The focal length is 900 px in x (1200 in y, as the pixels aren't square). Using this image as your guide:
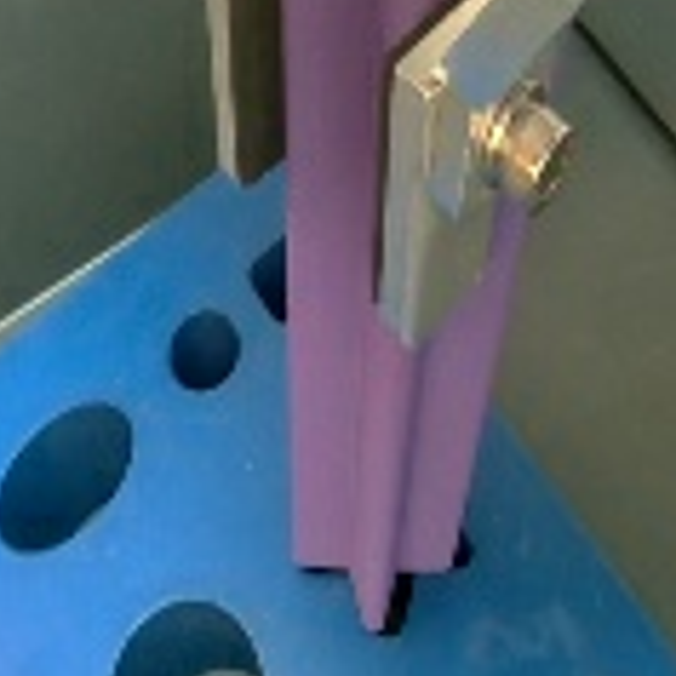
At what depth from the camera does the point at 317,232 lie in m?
0.159

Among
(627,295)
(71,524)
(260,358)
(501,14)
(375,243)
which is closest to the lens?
(501,14)

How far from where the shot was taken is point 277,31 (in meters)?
0.141

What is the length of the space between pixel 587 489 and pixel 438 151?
0.676ft

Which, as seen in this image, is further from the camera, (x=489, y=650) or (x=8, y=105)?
(x=8, y=105)

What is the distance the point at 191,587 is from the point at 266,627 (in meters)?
0.024

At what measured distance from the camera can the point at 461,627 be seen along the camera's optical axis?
0.236 meters

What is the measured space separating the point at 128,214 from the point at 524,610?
8.00 inches

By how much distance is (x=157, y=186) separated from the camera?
36.0cm

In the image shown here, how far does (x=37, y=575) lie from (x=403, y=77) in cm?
18.4

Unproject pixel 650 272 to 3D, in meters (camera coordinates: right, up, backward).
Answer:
(0.114, 0.018, -0.332)

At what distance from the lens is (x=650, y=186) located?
348mm

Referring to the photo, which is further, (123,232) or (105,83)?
(123,232)

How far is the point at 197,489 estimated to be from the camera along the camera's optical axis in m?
0.261

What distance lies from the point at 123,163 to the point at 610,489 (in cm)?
20.2

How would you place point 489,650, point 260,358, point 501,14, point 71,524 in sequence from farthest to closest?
point 71,524 → point 260,358 → point 489,650 → point 501,14

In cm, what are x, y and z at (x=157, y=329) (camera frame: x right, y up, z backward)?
(-5.8, 0.2, -28.6)

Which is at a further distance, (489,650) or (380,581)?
(489,650)

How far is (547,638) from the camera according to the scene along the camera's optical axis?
0.765 ft

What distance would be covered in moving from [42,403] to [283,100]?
0.160 meters

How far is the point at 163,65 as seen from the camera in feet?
1.109

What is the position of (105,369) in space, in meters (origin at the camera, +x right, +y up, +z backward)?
(-0.074, -0.008, -0.281)

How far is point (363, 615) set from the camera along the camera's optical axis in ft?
0.742
